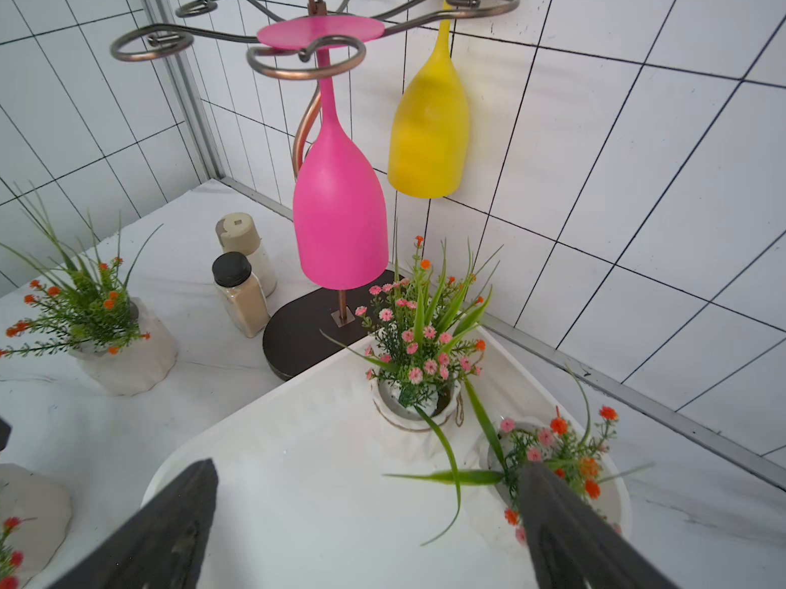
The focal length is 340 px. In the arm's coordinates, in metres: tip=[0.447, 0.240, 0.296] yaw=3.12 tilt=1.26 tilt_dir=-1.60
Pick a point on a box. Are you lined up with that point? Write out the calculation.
Box: at (314, 482)
Where the gripper would land if lowered vertically: below the picture
Gap right in the picture ≈ -0.053 m
Gap up in the picture ≈ 0.083 m
Picture right, in the arm's axes = (cos(yaw), sin(yaw)) = (cos(3.12), sin(3.12)) = (-1.000, 0.022)
Picture up, in the arm's axes = (-sin(yaw), cos(yaw)) = (-0.022, -1.000)
Move = gap right * picture right + gap up * picture up = -0.053 * (-1.000, 0.022) + 0.083 * (-0.022, -1.000) = (0.051, -0.084) m
Goal = tip + move = (0.447, 0.240) + (0.051, -0.084) = (0.498, 0.156) m
Length of the move = sqrt(0.051^2 + (-0.084)^2) = 0.098 m
Lined up (within 0.02 m)? 0.098 >= 0.02, so no
